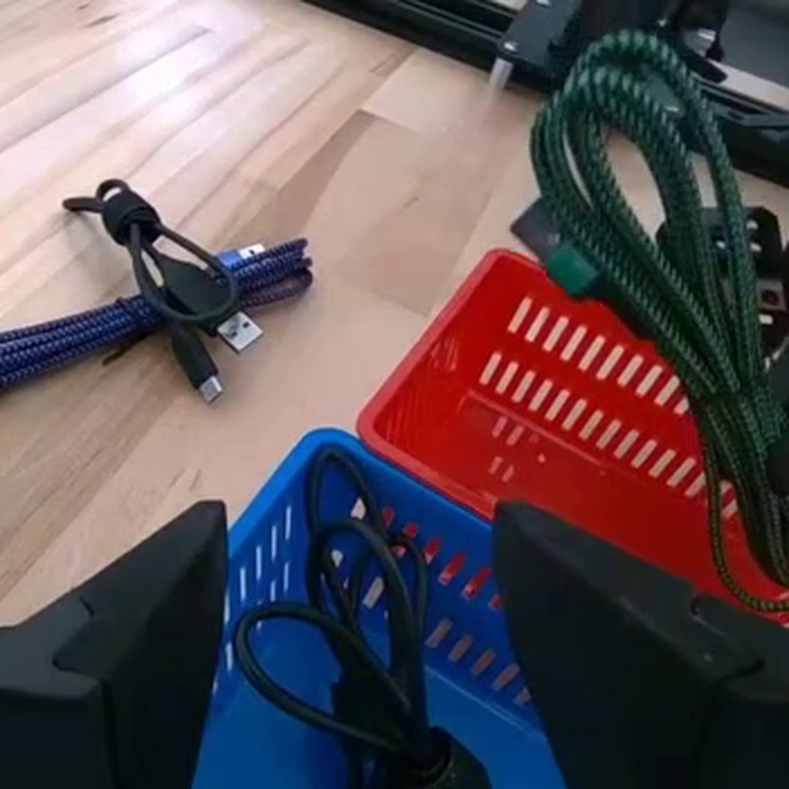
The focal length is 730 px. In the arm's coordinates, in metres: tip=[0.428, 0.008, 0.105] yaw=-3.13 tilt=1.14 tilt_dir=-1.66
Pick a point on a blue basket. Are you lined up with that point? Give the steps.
Blue basket: pixel (273, 763)
Spot straight below the gripper: (251, 778)
Gap right in the picture ≈ 0.006 m
Gap up in the picture ≈ 0.004 m
Picture right, in the arm's axes = (cos(yaw), sin(yaw)) = (cos(-3.13), sin(-3.13)) = (-1.000, -0.012)
Picture up, in the arm's axes = (-sin(yaw), cos(yaw)) = (0.012, -1.000)
Move = gap right · picture right + gap up · picture up = 0.006 · (-1.000, -0.012) + 0.004 · (0.012, -1.000) = (-0.006, -0.004) m
Target = tip + move = (0.428, 0.008) + (-0.006, -0.004) = (0.422, 0.004) m
Length of the move = √((-0.006)² + (-0.004)²) = 0.007 m
Lined up (within 0.02 m)? 0.007 < 0.02, so yes
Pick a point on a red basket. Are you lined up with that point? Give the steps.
Red basket: pixel (527, 407)
Spot straight below the gripper: (251, 778)
Gap right in the picture ≈ 0.095 m
Gap up in the picture ≈ 0.131 m
Picture right, in the arm's axes = (cos(yaw), sin(yaw)) = (cos(-3.13), sin(-3.13)) = (-1.000, -0.012)
Picture up, in the arm's axes = (-sin(yaw), cos(yaw)) = (0.012, -1.000)
Move = gap right · picture right + gap up · picture up = 0.095 · (-1.000, -0.012) + 0.131 · (0.012, -1.000) = (-0.093, -0.132) m
Target = tip + move = (0.428, 0.008) + (-0.093, -0.132) = (0.335, -0.124) m
Length of the move = √((-0.093)² + (-0.132)²) = 0.161 m
Lined up (within 0.02 m)? 0.161 ≥ 0.02, so no
